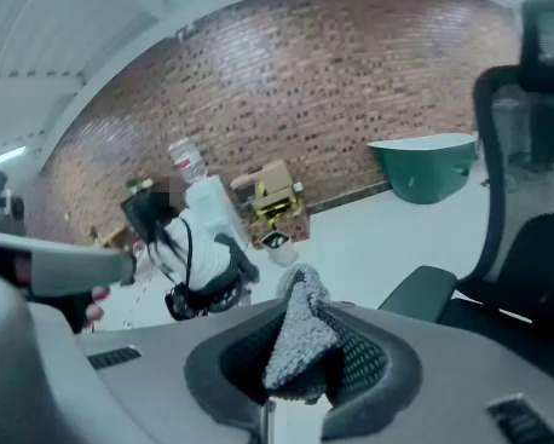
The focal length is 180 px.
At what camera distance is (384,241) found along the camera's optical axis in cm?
132.2

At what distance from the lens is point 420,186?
1325 millimetres

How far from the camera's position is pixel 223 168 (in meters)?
1.913

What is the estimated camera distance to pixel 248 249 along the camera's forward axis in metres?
1.992

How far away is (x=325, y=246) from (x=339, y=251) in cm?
14.4

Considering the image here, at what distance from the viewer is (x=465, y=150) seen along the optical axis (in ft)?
3.641

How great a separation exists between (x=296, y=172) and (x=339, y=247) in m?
0.893

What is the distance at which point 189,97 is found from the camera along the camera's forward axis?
1588mm

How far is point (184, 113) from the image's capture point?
167.1 centimetres

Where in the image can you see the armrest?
[426,292]

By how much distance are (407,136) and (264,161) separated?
1.573m

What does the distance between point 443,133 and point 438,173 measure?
2.534 ft

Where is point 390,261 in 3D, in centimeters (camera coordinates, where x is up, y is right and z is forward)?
(-30.3, 80.9, 115.9)

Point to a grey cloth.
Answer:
(296, 330)

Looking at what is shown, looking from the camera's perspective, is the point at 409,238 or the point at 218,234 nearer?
the point at 409,238

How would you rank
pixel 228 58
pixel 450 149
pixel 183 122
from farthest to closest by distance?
pixel 183 122
pixel 228 58
pixel 450 149

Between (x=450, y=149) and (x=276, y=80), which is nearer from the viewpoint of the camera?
(x=450, y=149)

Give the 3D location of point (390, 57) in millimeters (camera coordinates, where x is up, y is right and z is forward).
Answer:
(1628, 1054, 1182)

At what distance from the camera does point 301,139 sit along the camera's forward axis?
1.700 m
